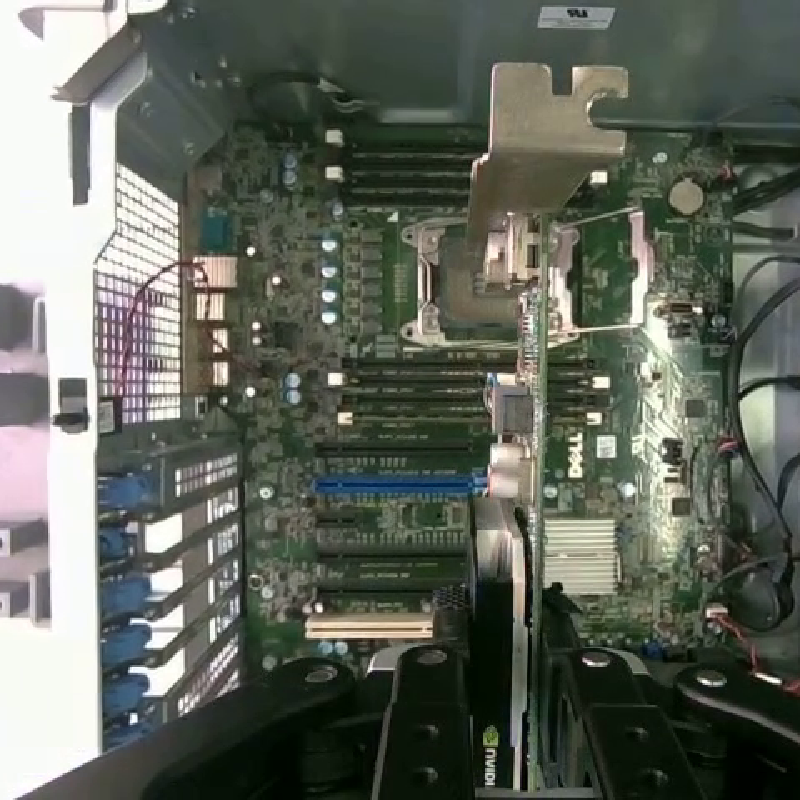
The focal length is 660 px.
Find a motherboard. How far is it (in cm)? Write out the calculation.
Pixel: (367, 350)
Edges: (213, 400), (721, 384)
Size in pixels = √((721 - 213)² + (400 - 384)²) = 508 px
Actual size ≈ 29.3 cm
Distance from the camera = focal length × actual size / size in pixels = 660 × 29.3 / 508 = 38.1 cm
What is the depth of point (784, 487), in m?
0.369
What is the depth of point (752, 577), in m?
0.383
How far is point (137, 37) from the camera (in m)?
0.236
